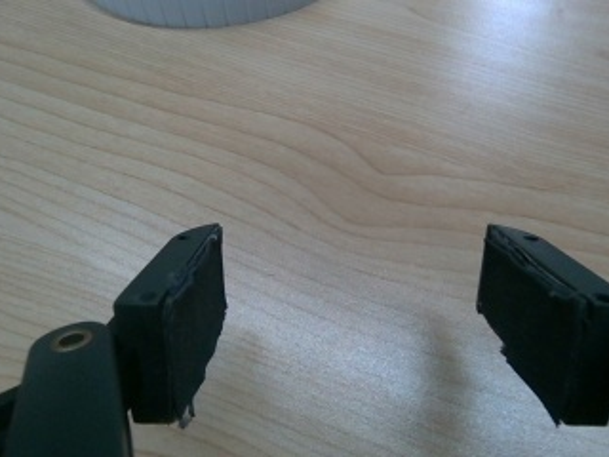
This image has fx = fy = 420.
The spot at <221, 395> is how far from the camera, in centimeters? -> 11.4
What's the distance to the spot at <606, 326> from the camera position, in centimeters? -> 6.3
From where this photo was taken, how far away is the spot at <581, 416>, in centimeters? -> 6.8
